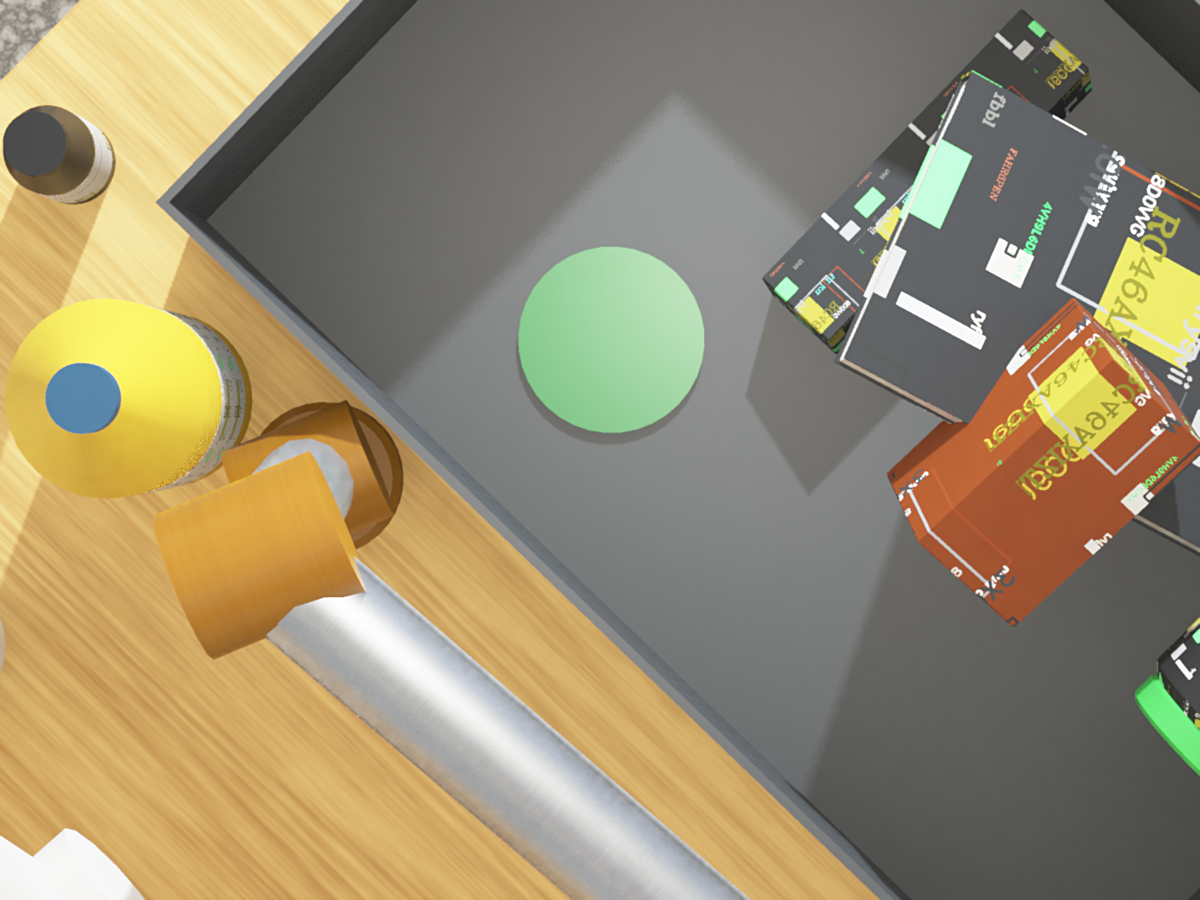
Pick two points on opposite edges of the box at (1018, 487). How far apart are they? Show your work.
Actual size ≈ 13.0 cm
Edges: (940, 561), (1145, 368)
Apparent size = √((1145 − 940)² + (561 − 368)²) = 282 px
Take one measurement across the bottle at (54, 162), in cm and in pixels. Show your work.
Actual size ≈ 4.1 cm
Edges: (39, 193), (77, 116)
Apparent size = √((77 − 39)² + (193 − 116)²) = 86 px
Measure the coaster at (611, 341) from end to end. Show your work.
Actual size ≈ 9.2 cm
Edges: (611, 247), (611, 432)
Apparent size = 432 − 247 = 185 px
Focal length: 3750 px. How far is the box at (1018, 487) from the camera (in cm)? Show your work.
Distance = focal length × actual size / apparent size = 3750 × 13.0 / 282 = 172.9 cm
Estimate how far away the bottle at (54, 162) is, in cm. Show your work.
Distance = focal length × actual size / apparent size = 3750 × 4.1 / 86 = 178.8 cm
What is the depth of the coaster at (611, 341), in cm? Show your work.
Distance = focal length × actual size / apparent size = 3750 × 9.2 / 185 = 186.5 cm
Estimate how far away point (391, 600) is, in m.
1.406
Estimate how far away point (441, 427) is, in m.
1.881
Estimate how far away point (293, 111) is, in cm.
182.2
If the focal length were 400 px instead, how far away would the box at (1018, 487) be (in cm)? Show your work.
Distance = focal length × actual size / apparent size = 400 × 13.0 / 282 = 18.4 cm
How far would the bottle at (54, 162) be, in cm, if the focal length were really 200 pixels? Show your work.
Distance = focal length × actual size / apparent size = 200 × 4.1 / 86 = 9.5 cm
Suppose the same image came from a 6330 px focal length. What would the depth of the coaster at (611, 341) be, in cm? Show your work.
Distance = focal length × actual size / apparent size = 6330 × 9.2 / 185 = 314.8 cm
